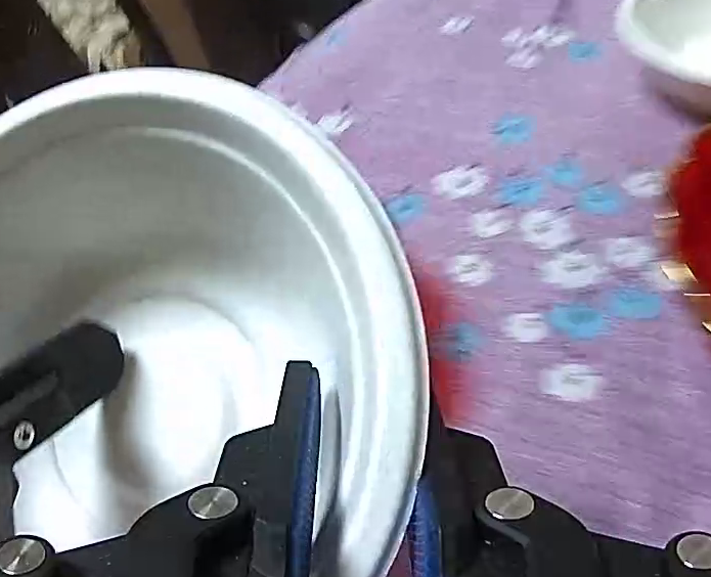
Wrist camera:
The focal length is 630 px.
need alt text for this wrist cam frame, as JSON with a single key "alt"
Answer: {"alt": "Black gripper jaws at the rim of a white bowl, with patterned fabric and part of another white dish beyond"}
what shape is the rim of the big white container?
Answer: The rim is round, with a smooth curved edge.
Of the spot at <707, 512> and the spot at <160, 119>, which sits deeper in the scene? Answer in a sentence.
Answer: Of the spot at <707, 512> and the spot at <160, 119>, the one farther from the camera is the spot at <707, 512>.
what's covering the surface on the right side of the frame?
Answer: purple cloth with white and blue flowers
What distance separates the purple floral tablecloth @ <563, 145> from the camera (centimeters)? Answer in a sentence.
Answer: The camera sees the purple floral tablecloth @ <563, 145> at a depth of 32.4 centimeters.
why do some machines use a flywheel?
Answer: A flywheel stores rotational energy and smooths out changes in speed.
